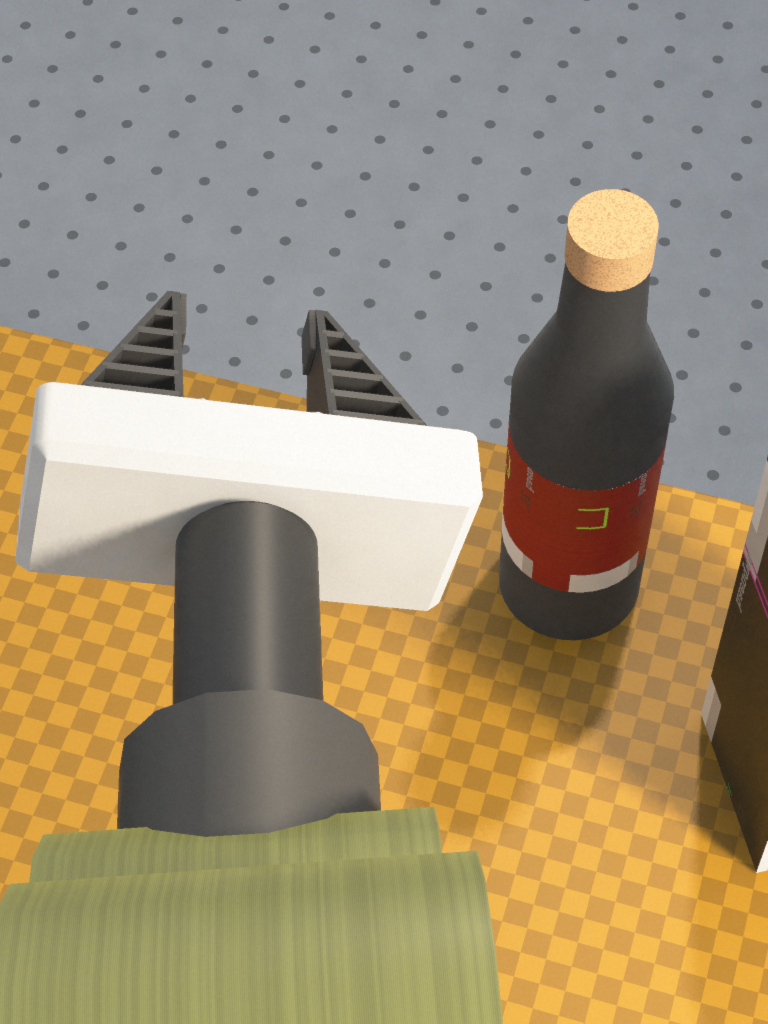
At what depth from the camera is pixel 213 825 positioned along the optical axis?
499 mm

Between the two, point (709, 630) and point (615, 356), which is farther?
point (709, 630)

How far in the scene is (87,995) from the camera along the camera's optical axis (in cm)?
38.8

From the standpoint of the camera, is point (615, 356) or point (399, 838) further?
point (615, 356)

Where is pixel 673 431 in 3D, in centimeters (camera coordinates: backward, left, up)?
(-202.5, -28.3, 7.9)

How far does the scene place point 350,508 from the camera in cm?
59.0

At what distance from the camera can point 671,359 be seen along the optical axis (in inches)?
81.56

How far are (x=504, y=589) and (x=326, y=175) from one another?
4.598 ft

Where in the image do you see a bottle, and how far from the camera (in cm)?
(587, 432), 74.1 cm

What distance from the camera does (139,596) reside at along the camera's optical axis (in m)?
0.877

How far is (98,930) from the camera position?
40.1 cm

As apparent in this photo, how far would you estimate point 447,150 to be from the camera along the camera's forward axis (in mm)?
2225

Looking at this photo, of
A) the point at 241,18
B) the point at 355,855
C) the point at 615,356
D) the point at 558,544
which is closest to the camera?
the point at 355,855

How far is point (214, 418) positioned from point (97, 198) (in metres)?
1.658

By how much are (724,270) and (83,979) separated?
1820 millimetres

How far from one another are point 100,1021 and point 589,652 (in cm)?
49.5

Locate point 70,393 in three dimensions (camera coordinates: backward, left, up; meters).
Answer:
(-0.579, 0.088, 0.033)

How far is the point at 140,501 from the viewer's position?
58.3 centimetres
